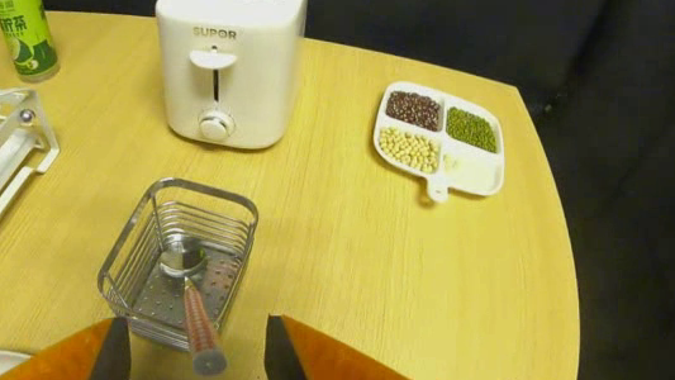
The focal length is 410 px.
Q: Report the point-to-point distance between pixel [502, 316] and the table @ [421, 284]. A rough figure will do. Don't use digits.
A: Eighty-nine millimetres.
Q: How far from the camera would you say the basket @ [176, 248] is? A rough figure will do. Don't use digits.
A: Two hundred eighty-nine millimetres.
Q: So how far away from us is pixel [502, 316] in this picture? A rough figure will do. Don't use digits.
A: Three hundred forty millimetres.
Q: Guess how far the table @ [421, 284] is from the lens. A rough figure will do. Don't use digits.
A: Three hundred forty-five millimetres.
